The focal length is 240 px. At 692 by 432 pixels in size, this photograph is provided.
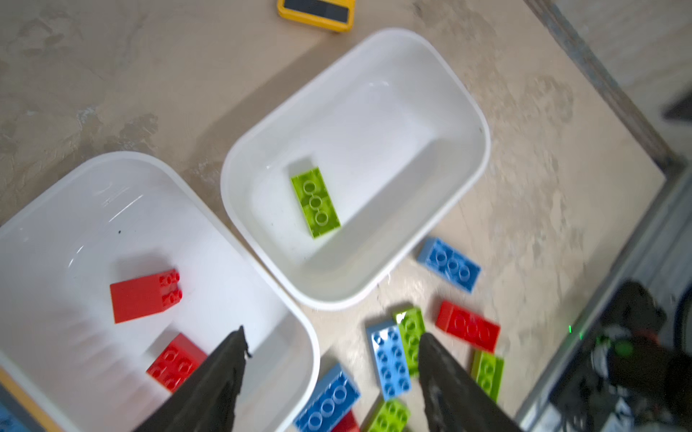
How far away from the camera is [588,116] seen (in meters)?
0.35

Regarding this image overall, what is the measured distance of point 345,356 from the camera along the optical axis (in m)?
0.27

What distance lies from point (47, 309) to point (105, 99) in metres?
0.19

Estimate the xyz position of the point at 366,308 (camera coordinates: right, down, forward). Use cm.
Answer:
(3.8, 10.5, 27.2)

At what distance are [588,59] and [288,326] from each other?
1.845 feet

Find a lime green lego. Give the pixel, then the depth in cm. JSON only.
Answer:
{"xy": [315, 202], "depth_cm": 25.1}

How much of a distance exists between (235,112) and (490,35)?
0.35 meters

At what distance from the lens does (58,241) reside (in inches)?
8.17

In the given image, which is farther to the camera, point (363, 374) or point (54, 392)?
point (363, 374)

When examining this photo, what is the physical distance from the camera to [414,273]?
11.21 inches

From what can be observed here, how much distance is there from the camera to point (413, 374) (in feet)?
0.86

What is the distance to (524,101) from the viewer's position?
330 mm

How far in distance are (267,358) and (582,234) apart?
429 millimetres

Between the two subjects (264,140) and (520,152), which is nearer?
(264,140)

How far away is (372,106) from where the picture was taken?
289 millimetres

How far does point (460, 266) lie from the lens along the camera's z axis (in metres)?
0.27

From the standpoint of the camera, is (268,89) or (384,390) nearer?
(384,390)

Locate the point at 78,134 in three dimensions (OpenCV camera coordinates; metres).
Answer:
(-0.253, -0.069, 0.241)
